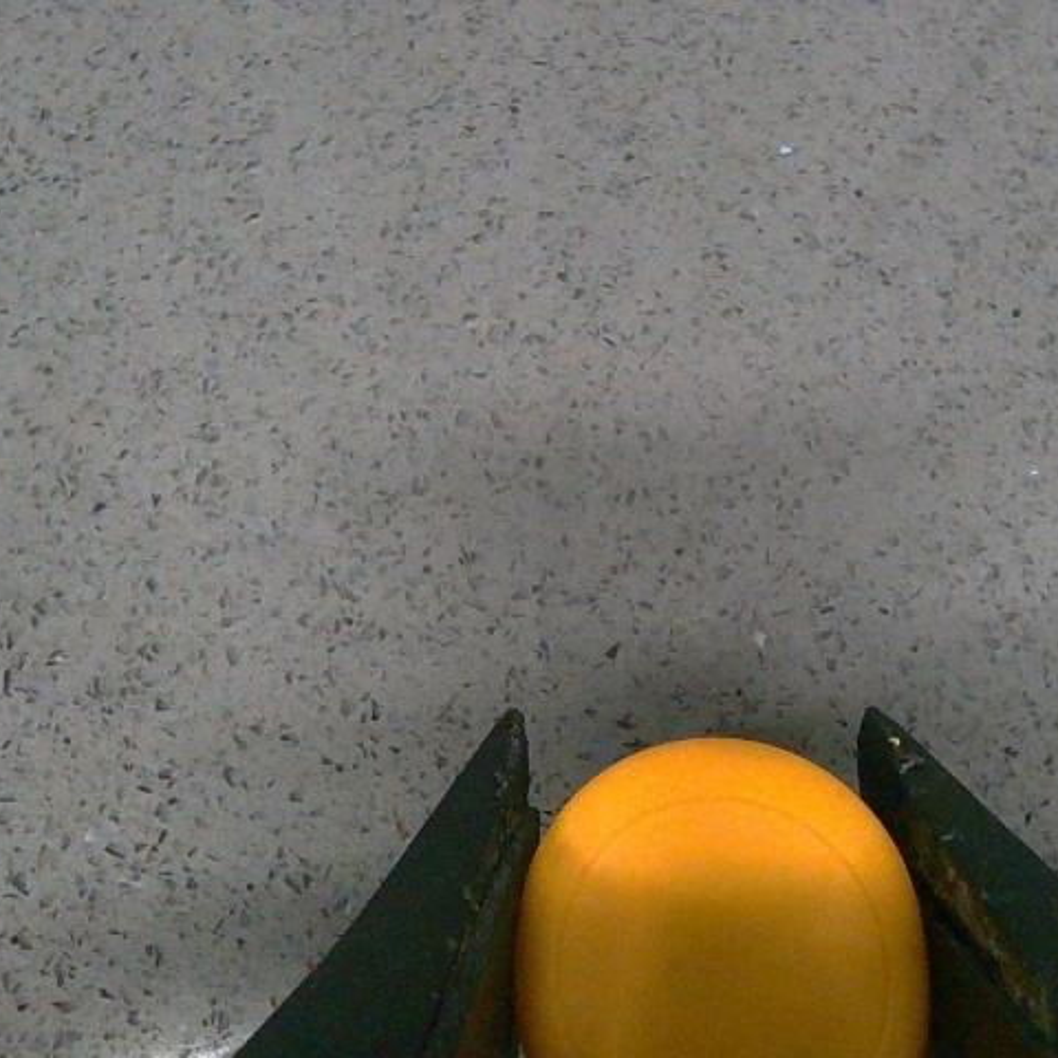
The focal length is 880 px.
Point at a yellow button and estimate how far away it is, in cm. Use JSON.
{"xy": [719, 904], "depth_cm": 7.6}
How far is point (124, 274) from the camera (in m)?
0.178
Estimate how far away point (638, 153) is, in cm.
20.0
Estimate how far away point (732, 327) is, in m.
0.186
